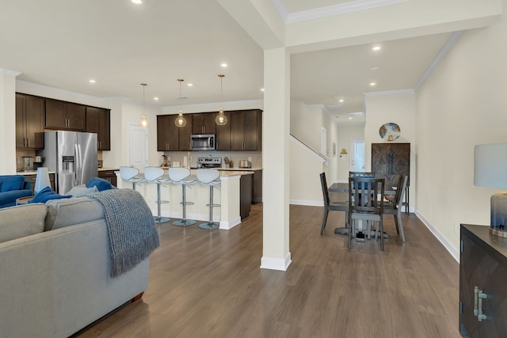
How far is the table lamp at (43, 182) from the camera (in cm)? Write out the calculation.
Edge pixels: (39, 167), (39, 192)
Physical size ~ 30.3 cm
Size in the image = 192 - 167 = 25 px
Focal length ~ 280 px
Depth = focal length * physical size / size in the image = 280 * 30.3 / 25 = 339.4 cm
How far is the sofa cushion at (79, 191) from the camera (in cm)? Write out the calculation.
Edge pixels: (65, 194), (98, 190)
Physical size ~ 31.3 cm
Size in the image = sqrt((98 - 65)**2 + (194 - 190)**2) = 33 px
Depth = focal length * physical size / size in the image = 280 * 31.3 / 33 = 265.6 cm
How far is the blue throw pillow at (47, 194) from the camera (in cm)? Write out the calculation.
Edge pixels: (28, 203), (69, 195)
Physical size ~ 34.6 cm
Size in the image = sqrt((69 - 28)**2 + (203 - 195)**2) = 42 px
Depth = focal length * physical size / size in the image = 280 * 34.6 / 42 = 230.7 cm
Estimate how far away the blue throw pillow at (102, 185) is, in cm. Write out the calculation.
Edge pixels: (89, 179), (114, 188)
Physical size ~ 27.4 cm
Size in the image = sqrt((114 - 89)**2 + (188 - 179)**2) = 27 px
Depth = focal length * physical size / size in the image = 280 * 27.4 / 27 = 284.1 cm
